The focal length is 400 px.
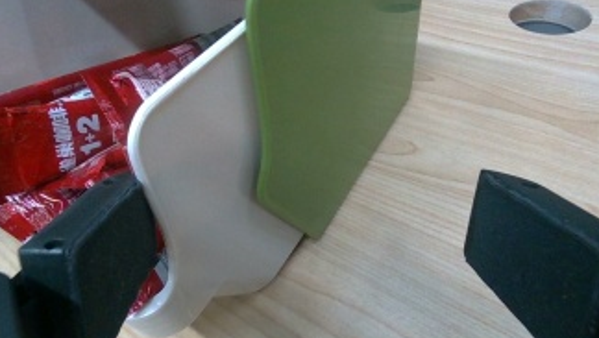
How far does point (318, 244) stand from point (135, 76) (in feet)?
0.363

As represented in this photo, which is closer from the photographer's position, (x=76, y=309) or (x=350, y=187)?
(x=76, y=309)

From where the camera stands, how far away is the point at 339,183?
18.8 centimetres

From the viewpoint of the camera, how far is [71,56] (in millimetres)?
189

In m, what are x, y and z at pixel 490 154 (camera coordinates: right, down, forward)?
(0.100, -0.008, 0.217)

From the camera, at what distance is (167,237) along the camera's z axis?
0.295 ft

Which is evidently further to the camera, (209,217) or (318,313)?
(318,313)

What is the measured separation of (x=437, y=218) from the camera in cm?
19.4

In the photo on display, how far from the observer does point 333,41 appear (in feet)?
0.445

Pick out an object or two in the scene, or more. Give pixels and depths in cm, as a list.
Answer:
- white wall [204, 181]: 9.3 cm

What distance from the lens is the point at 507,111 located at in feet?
0.779

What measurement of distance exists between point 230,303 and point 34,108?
0.112 metres

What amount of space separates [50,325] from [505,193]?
8.9 centimetres

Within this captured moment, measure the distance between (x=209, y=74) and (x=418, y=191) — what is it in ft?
0.492

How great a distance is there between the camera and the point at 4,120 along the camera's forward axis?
14.1 centimetres

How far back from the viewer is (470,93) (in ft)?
0.828

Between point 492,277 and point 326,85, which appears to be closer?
point 492,277

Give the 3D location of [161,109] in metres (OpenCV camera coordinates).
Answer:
(-0.026, -0.011, 0.075)
